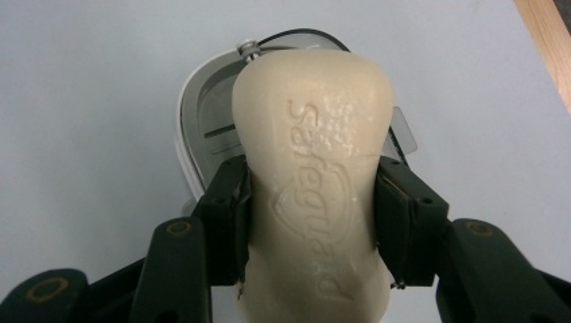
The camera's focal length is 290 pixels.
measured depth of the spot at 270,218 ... 0.08 metres
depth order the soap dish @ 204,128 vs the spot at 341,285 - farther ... the soap dish @ 204,128
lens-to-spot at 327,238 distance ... 0.08 metres
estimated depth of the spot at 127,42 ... 0.17 metres
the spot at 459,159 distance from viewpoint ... 0.20 metres
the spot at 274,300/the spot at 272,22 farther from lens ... the spot at 272,22
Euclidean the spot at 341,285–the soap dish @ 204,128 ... 0.09 metres
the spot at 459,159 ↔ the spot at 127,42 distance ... 0.22 metres
